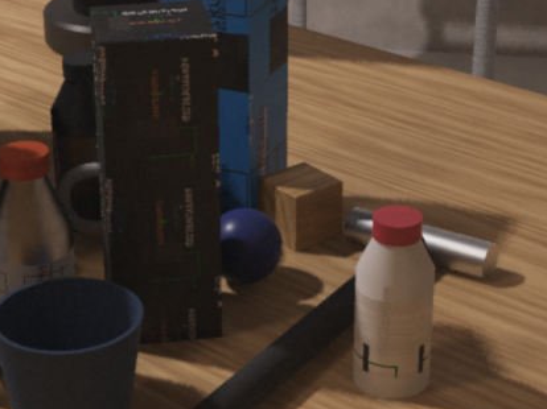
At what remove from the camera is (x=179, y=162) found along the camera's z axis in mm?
988

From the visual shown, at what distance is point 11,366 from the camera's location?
883 millimetres

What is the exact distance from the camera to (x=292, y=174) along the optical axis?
3.853ft

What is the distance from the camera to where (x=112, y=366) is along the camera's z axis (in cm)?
88.3

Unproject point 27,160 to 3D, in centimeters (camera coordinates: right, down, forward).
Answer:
(-14.5, -2.6, 92.4)

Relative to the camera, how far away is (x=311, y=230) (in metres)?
1.161

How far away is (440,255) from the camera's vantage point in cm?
112.3

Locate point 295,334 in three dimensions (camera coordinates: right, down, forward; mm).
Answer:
(14, 83, 1004)

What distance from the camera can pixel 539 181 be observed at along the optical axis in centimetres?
126.9

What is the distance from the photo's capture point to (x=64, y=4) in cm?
155.5

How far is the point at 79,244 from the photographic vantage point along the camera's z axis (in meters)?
1.170

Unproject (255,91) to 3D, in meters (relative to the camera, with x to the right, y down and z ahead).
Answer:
(-0.013, -0.081, 1.138)
